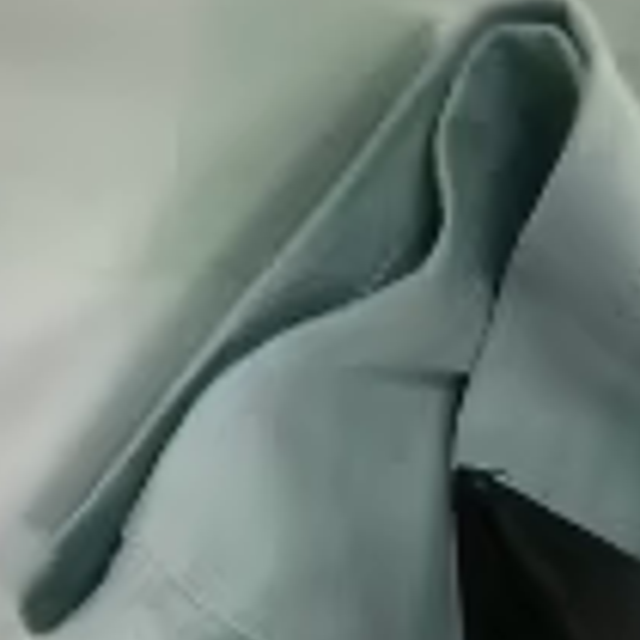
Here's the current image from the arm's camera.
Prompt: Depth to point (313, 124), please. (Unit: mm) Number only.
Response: 204

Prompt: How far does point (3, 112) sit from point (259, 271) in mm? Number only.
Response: 48

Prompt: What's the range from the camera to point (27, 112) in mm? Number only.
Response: 177

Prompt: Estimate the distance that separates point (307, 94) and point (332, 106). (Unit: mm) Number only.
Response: 5

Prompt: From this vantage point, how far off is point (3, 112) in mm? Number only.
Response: 176

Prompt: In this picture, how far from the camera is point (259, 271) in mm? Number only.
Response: 209

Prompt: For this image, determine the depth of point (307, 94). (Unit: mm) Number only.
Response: 201

